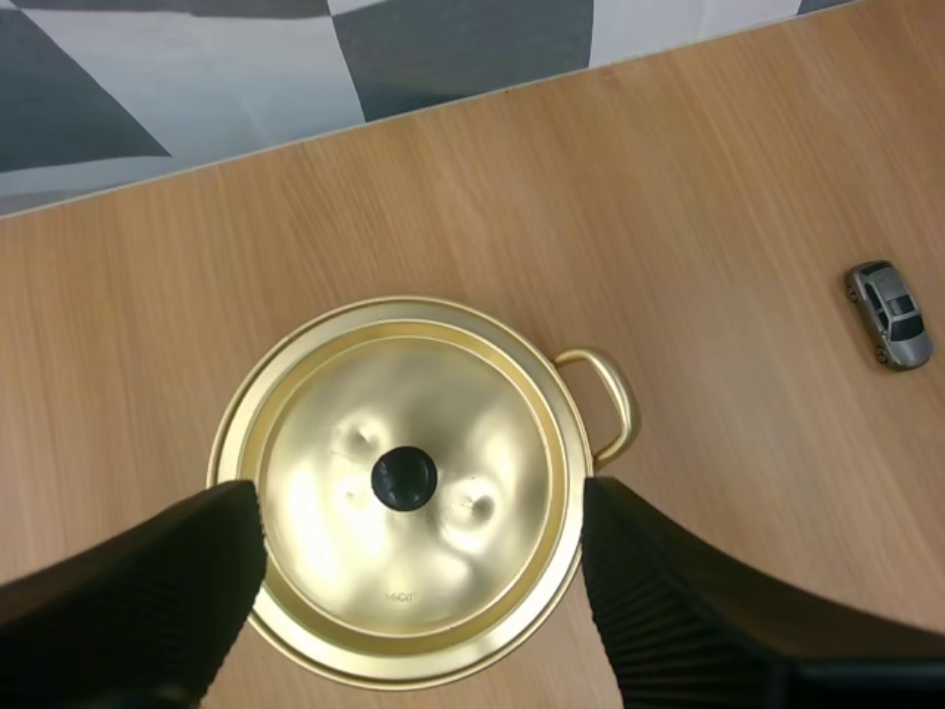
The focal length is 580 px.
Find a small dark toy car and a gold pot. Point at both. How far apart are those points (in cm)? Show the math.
Small dark toy car: pixel (877, 288), depth ≈ 33.5 cm
Gold pot: pixel (408, 439), depth ≈ 27.1 cm
Difference across the image ≈ 27.9 cm
Depth difference = 33.5 - 27.1 = 6.4 cm
Distance = √(difference across the image² + depth difference²) = √(27.9² + 6.4²) = 28.6 cm
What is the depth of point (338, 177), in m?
0.37
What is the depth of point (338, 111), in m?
0.37
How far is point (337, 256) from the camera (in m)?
0.36
